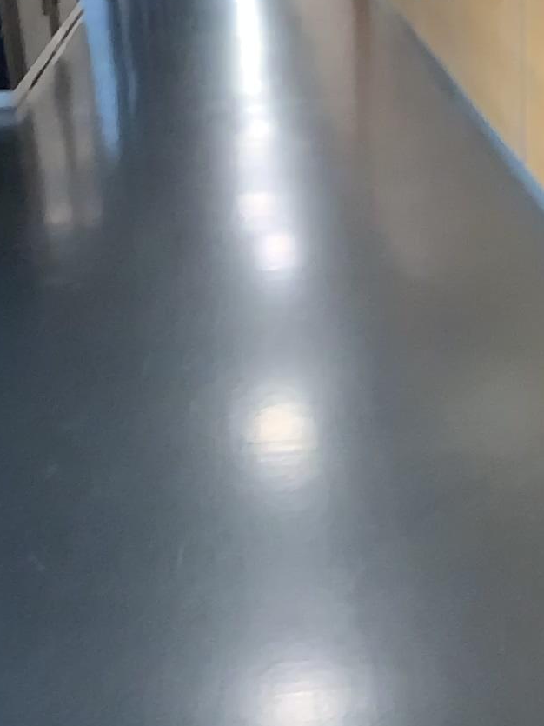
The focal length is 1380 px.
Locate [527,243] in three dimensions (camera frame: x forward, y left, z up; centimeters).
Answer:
(468, -87, 41)

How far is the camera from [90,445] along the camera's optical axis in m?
3.34

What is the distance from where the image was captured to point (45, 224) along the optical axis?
192 inches

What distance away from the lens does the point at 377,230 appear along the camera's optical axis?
480 cm

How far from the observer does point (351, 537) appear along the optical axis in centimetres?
287

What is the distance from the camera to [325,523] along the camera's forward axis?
293 centimetres

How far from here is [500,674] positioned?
240cm

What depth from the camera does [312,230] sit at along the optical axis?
4832 mm

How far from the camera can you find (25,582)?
2.79 m

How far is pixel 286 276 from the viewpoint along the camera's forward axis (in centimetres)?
439
